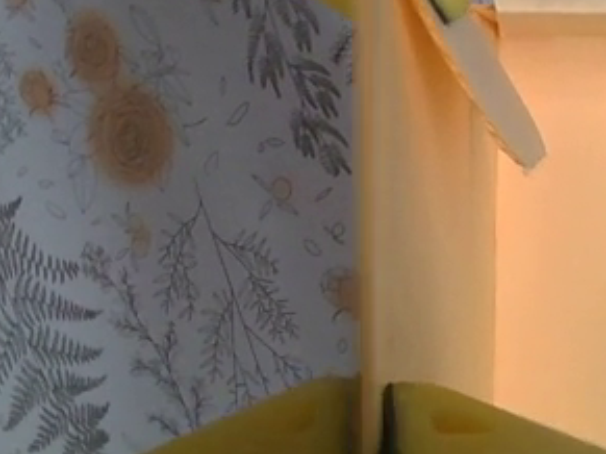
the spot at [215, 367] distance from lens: 36 centimeters
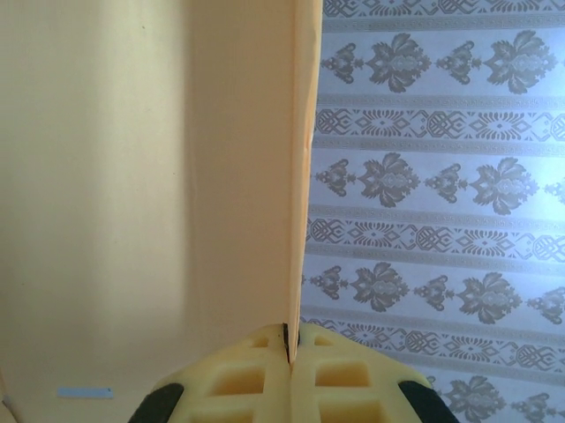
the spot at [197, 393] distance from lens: 6 centimeters
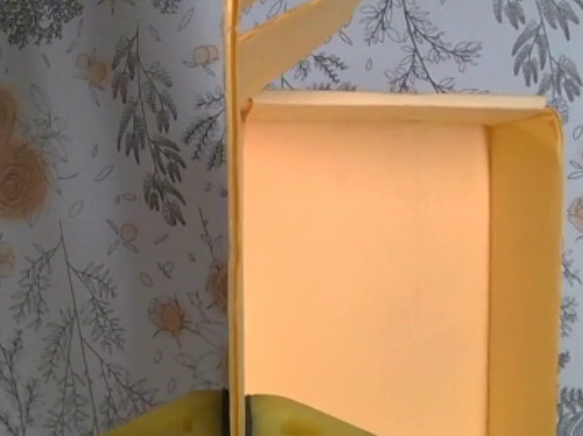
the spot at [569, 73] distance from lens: 29 centimeters
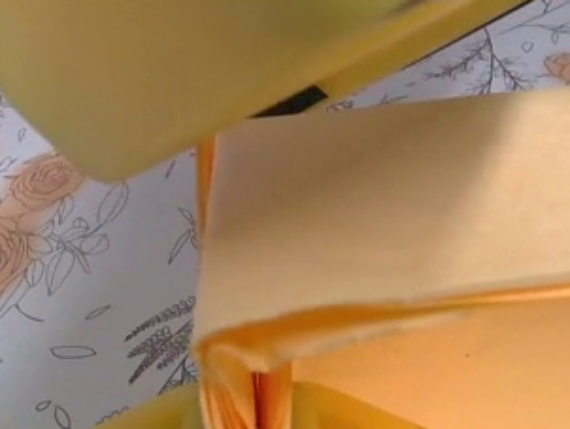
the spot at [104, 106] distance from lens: 5 centimeters
